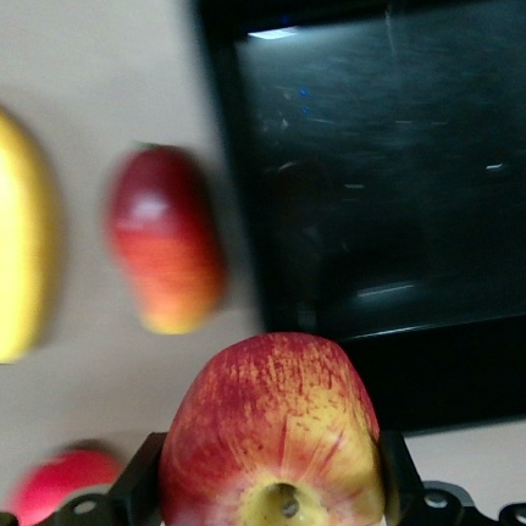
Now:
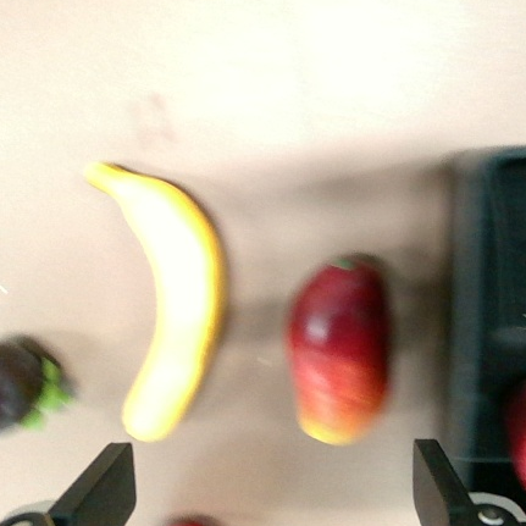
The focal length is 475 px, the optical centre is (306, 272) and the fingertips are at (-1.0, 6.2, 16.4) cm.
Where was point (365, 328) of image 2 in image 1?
[181, 206]
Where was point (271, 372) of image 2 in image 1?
[120, 281]
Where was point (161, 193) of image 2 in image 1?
out of view
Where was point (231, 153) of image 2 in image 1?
[26, 55]
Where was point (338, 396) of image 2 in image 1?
[171, 278]
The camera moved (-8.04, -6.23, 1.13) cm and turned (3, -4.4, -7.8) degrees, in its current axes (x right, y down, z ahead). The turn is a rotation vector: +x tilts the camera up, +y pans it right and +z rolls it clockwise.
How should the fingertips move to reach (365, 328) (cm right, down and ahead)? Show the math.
Same point in image 1: (181, 206)
Lens distortion: small
Corrected for the turn = (181, 206) rotated by (-3, 4.4, 7.8) degrees = (228, 218)
Shift in x = 228 − 365 = -137 px
Pixels from centre = 228 − 306 = -78 px
Depth = (focal length × move right − pixels from centre × move ahead) / shift = (475 × (-8.04) − (-78) × 1.13) / (-137) = (-3819 − (-88.14)) / (-137) = -3730.86 / (-137) = 27.2 cm
Right of the camera = (x − centre x) × depth / focal length = (365 − 306) × 27.2 / 475 = 3.4 cm
Down from the camera = (y − centre y) × depth / focal length = (328 − 272) × 27.2 / 475 = 3.2 cm
From the fingertips = (right, down, depth) − fingertips = (3.4, 3.2, 27.2) − (-1.0, 6.2, 16.4) = (4.4, -3.0, 10.8) cm
Between the fingers? no
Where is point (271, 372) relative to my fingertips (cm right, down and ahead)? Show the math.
Same point in image 1: (120, 281)
Lens distortion: small
Corrected for the turn = (120, 281) rotated by (-3, 4.4, 7.8) degrees = (159, 283)
Shift in x = 159 − 271 = -112 px
Pixels from centre = 159 − 306 = -147 px
Depth = (focal length × move right − pixels from centre × move ahead) / shift = (475 × (-8.04) − (-147) × 1.13) / (-112) = (-3819 − (-166.11)) / (-112) = -3652.89 / (-112) = 32.6 cm
Right of the camera = (x − centre x) × depth / focal length = (271 − 306) × 32.6 / 475 = -2.4 cm
Down from the camera = (y − centre y) × depth / focal length = (372 − 272) × 32.6 / 475 = 6.9 cm
From the fingertips = (right, down, depth) − fingertips = (-2.4, 6.9, 32.6) − (-1.0, 6.2, 16.4) = (-1.4, 0.7, 16.2) cm
Between the fingers? no
